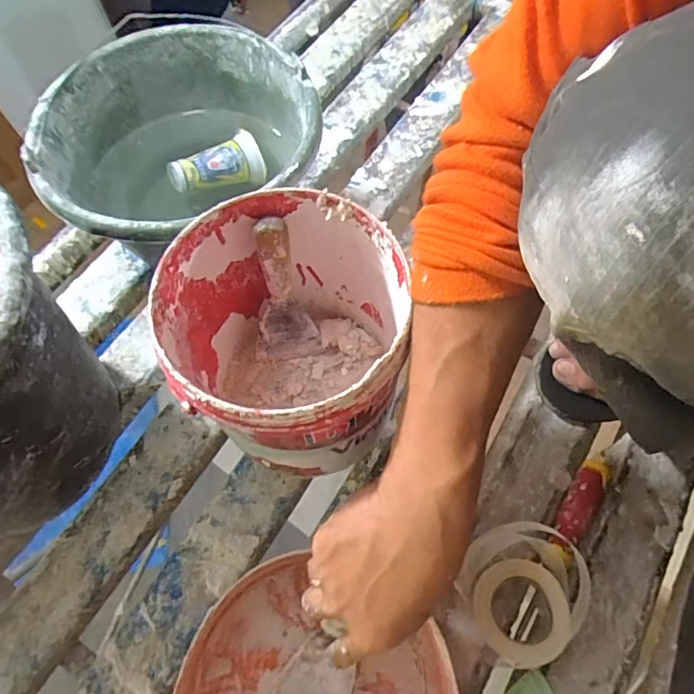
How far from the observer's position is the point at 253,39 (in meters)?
0.465

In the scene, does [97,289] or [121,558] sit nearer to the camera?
[121,558]

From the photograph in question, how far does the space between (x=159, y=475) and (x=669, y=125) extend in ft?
1.510

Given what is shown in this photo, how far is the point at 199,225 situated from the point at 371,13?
0.596 metres

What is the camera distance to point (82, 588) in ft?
1.394

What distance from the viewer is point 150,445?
0.477 meters

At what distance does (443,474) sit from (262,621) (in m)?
0.230

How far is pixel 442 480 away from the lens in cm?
27.8

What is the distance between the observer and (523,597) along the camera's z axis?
1.426ft

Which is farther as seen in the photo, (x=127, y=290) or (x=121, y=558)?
(x=127, y=290)

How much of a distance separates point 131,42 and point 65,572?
1.612 ft

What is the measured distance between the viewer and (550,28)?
0.738ft

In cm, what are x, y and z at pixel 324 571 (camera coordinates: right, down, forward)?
(-1.4, 14.0, 30.3)

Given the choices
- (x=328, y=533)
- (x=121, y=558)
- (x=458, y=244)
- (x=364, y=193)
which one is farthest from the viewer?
(x=364, y=193)

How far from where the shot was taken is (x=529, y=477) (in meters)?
0.480

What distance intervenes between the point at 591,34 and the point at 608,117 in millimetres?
87

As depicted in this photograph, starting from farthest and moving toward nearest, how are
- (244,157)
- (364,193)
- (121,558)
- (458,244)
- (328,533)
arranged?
1. (364,193)
2. (244,157)
3. (121,558)
4. (328,533)
5. (458,244)

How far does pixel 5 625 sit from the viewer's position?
0.410 m

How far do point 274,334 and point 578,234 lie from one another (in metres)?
0.331

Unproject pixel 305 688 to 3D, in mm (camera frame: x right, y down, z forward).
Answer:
(-31, 260, 369)

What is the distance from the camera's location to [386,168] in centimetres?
61.8

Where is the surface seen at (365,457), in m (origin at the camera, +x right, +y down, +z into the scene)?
(0.018, 0.106, 0.466)

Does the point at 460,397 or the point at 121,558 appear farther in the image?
the point at 121,558
